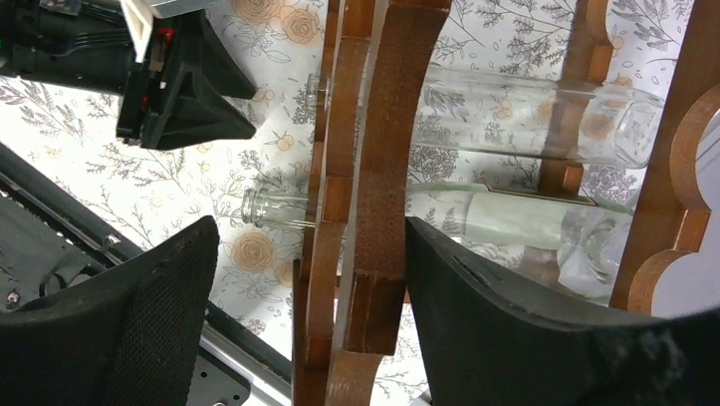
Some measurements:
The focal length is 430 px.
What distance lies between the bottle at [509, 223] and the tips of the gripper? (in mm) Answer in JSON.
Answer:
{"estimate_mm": 255}
